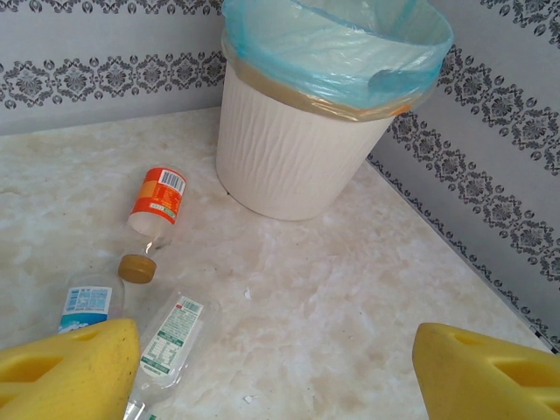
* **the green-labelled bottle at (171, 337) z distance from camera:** 32.7 cm
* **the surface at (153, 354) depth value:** 31.6 cm
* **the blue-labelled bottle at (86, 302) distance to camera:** 33.0 cm
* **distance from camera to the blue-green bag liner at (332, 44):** 31.7 cm
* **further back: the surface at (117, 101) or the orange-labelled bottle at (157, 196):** the surface at (117, 101)
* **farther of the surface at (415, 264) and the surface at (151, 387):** the surface at (415, 264)
